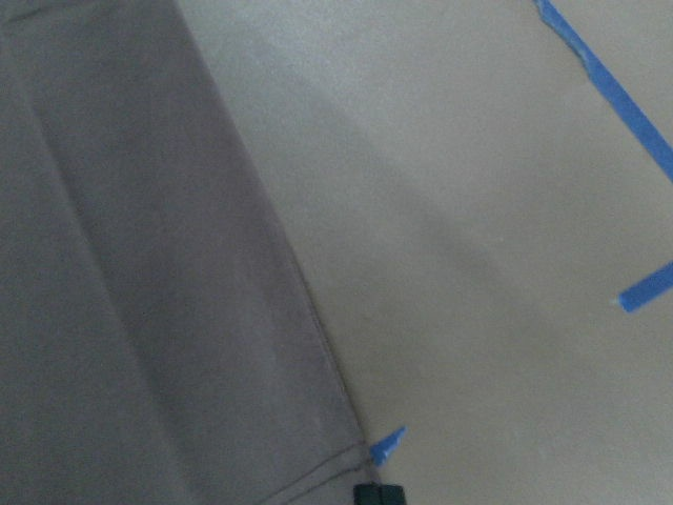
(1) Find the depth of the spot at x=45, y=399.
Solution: 21.6 centimeters
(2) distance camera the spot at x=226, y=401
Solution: 21.5 centimeters
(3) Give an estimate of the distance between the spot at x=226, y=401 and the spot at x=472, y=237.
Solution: 13.8 centimeters
